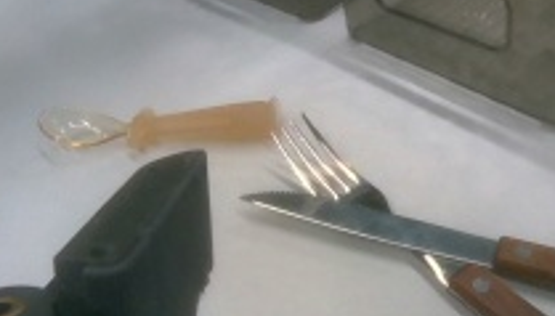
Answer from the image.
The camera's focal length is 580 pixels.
<question>Where in the image do you see a riveted reddish wooden handle, and how far from the camera (in m)? Don't guess: give "absent" if it isn't shown.</question>
<answer>(532,261), 0.194 metres</answer>
<question>Locate the stubby amber translucent handle and estimate the distance from the camera (m). Don't guess: give "absent" if it isn't shown.</question>
<answer>(173,126), 0.302 metres</answer>
<question>The surface at (458,54): less than 0.52 metres from camera?</question>
<answer>Yep</answer>
<question>If I'm looking through this camera, how far away is the surface at (304,62) (m)?</question>
<answer>0.338 metres</answer>
